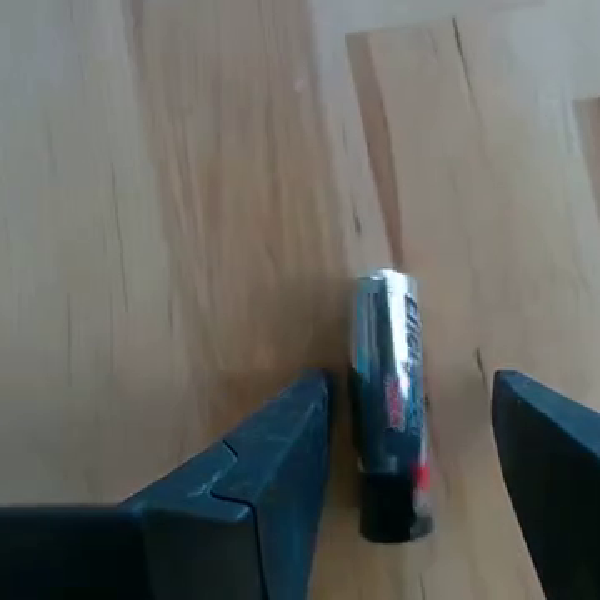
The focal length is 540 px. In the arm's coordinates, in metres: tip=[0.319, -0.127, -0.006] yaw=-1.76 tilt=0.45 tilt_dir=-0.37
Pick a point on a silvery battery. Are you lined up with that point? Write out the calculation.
Silvery battery: pixel (389, 400)
Where the gripper would land: (418, 391)
Gap right in the image ≈ -0.007 m
Gap up in the image ≈ -0.001 m
Image right, in the arm's axes = (cos(yaw), sin(yaw)) = (cos(-1.76), sin(-1.76)) = (-0.188, -0.982)
Image up, in the arm's axes = (-sin(yaw), cos(yaw)) = (0.982, -0.188)
Move = gap right * image right + gap up * image up = -0.007 * (-0.188, -0.982) + (-0.001) * (0.982, -0.188) = (0.000, 0.007) m
Target = tip + move = (0.319, -0.127) + (0.000, 0.007) = (0.319, -0.120) m
Length of the move = sqrt(0.000^2 + 0.007^2) = 0.007 m
Lined up (within 0.02 m)? 0.007 < 0.02, so yes
